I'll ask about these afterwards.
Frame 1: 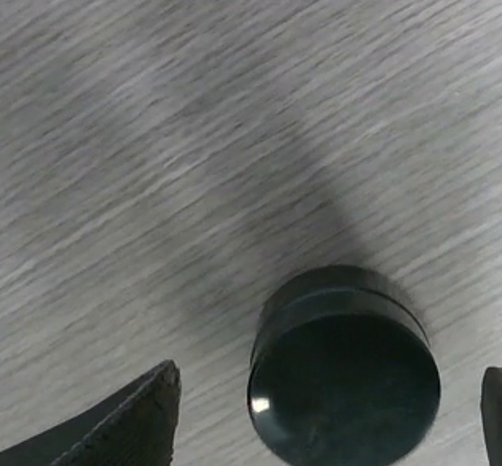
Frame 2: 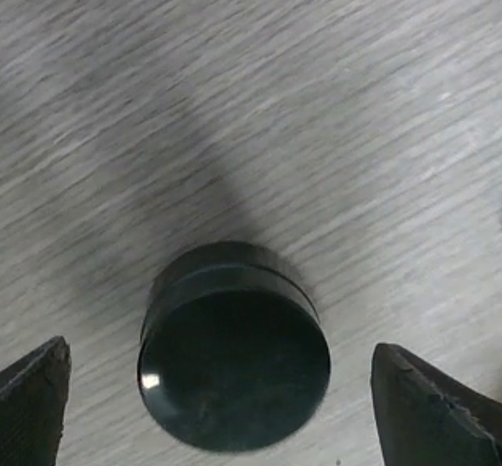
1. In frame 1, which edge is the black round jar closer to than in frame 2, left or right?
Right
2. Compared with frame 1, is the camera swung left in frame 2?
No
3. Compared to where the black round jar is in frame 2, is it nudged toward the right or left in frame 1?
Right
